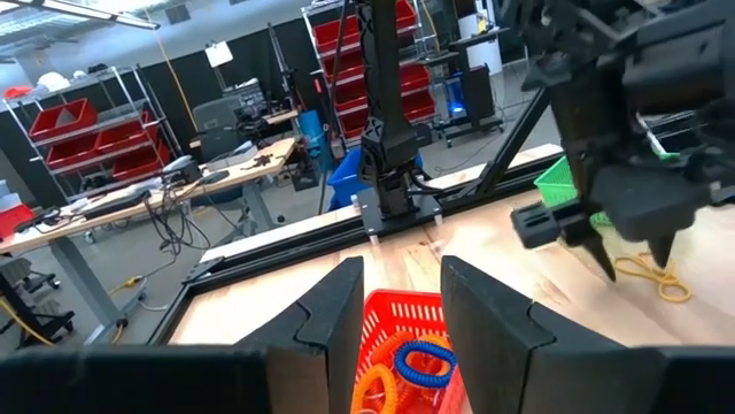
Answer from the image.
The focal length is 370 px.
left or right to line up w/ the blue coil located at (425, 380)? Use a full sentence.
With respect to the fingers, the blue coil located at (425, 380) is located on the right.
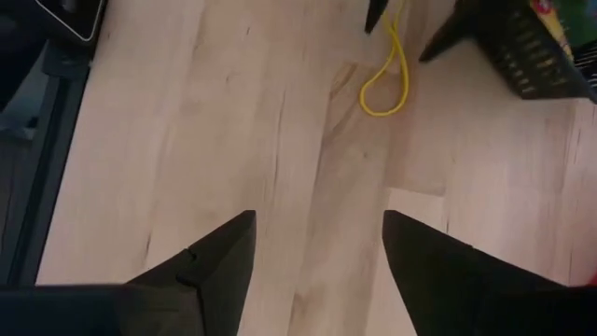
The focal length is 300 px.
left or right to line up w/ the black basket located at (542, 75)? Use a full sentence.
With respect to the fingers, the black basket located at (542, 75) is located on the right.
